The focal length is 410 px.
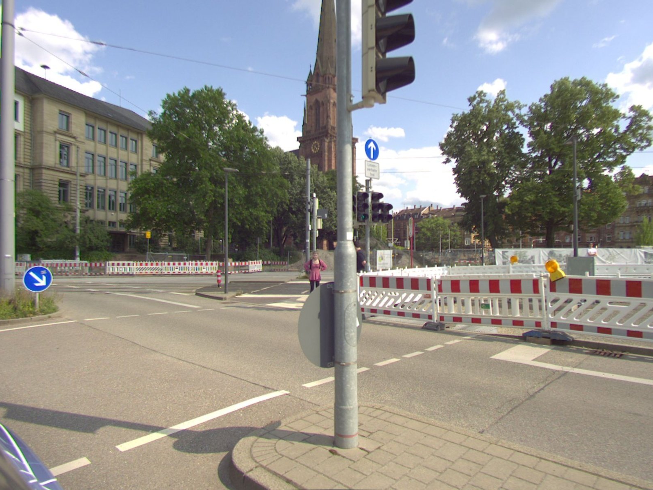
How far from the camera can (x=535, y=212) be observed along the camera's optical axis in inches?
1737

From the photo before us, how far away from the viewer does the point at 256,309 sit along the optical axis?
503 inches

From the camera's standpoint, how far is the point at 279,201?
4984 cm

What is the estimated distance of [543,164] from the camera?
1945 inches

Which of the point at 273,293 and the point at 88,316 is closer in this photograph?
the point at 88,316

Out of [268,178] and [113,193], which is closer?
[268,178]

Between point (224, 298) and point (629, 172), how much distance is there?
48.7 meters

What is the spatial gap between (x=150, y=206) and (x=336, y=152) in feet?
148

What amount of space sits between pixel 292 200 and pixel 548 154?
31347 millimetres

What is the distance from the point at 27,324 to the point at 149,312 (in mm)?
2910

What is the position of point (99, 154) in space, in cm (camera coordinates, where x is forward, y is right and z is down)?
(5562, -3044, -1176)

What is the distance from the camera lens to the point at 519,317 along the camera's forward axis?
1031 cm

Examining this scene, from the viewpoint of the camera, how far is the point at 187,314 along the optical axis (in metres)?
11.6

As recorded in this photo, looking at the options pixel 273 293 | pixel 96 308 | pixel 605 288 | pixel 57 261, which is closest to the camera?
pixel 605 288

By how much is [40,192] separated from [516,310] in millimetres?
53346

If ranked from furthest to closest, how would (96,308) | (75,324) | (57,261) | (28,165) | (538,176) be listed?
(28,165) → (538,176) → (57,261) → (96,308) → (75,324)

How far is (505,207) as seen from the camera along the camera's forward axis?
46216 millimetres

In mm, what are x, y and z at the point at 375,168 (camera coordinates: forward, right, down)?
(10998, 1339, -2014)

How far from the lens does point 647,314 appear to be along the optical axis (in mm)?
10322

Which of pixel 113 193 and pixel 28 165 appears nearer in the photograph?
pixel 28 165

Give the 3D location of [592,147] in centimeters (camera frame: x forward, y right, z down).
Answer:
(4766, 3179, -1136)

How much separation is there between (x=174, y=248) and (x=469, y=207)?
1890 inches

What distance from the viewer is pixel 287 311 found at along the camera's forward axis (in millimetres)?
11875
